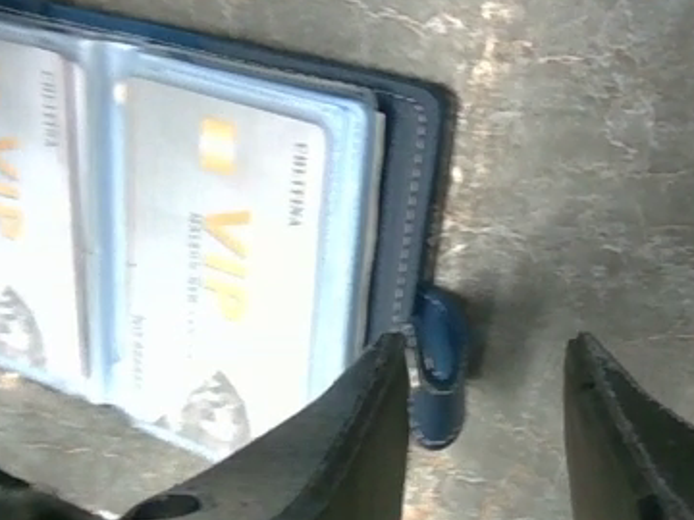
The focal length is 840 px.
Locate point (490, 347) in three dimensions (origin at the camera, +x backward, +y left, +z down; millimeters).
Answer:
(-178, -31, 19)

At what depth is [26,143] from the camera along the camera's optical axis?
8.39 inches

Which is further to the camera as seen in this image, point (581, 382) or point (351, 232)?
point (351, 232)

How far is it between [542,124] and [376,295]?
0.166ft

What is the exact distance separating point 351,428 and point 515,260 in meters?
0.079

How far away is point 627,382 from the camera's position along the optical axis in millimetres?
111

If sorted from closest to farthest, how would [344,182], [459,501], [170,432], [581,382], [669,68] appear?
[581,382] < [669,68] < [344,182] < [459,501] < [170,432]

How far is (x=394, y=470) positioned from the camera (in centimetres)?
11.1

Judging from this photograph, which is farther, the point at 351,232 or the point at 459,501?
the point at 459,501

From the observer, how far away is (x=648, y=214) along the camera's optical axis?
152 mm

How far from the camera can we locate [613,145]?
5.97 inches

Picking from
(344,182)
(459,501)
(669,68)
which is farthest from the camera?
(459,501)

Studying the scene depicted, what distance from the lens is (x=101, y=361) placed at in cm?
22.4

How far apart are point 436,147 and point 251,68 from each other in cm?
4.3

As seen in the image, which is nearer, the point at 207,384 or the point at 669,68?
the point at 669,68

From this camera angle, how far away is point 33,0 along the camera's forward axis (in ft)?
0.694

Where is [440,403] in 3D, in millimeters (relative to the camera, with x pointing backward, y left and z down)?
(-179, -21, 31)

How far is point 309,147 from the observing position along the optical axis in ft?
0.563

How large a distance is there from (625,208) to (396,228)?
47 mm

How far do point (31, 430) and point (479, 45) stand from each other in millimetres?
181

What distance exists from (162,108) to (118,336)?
6.1 centimetres

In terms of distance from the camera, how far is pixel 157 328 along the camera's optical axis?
8.24 inches

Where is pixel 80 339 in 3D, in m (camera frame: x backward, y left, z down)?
(-0.225, 0.066, 0.020)
